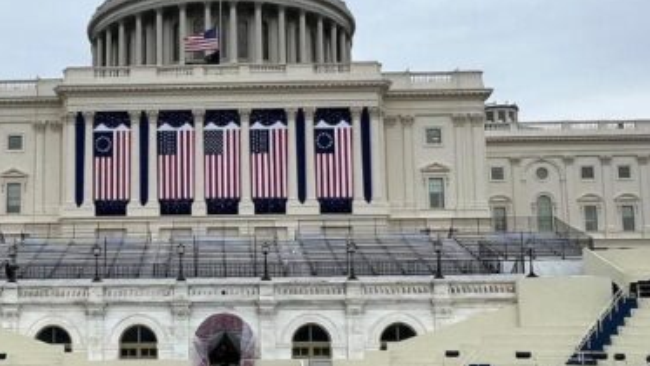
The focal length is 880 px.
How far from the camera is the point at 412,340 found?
41.3m

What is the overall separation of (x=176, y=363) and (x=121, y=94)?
111 feet

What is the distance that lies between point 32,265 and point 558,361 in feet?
91.7

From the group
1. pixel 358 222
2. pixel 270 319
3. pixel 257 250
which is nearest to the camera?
pixel 270 319

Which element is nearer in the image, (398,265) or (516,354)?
(516,354)

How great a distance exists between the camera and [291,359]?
41.4m

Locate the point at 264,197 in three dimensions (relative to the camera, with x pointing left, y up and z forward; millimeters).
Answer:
(4761, -1149, 68287)

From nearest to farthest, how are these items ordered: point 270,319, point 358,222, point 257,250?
1. point 270,319
2. point 257,250
3. point 358,222

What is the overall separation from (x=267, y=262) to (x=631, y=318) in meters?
18.6

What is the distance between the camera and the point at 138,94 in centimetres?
6857

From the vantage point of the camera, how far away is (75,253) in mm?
52999

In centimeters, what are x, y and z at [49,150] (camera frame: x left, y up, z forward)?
(2251, 267, 7002)

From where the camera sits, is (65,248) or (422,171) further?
(422,171)

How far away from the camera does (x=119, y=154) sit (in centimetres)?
6786

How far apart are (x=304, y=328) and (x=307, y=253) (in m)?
10.1

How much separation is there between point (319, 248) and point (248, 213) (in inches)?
509

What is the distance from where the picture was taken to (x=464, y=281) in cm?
4495

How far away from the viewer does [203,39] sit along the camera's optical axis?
75.7 meters

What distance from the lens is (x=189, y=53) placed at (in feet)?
255

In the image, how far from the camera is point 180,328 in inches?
1674

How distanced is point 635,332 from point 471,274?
450 inches

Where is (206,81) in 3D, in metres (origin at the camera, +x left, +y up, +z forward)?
(9.37, 8.07, 69.13)

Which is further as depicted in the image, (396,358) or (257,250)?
(257,250)
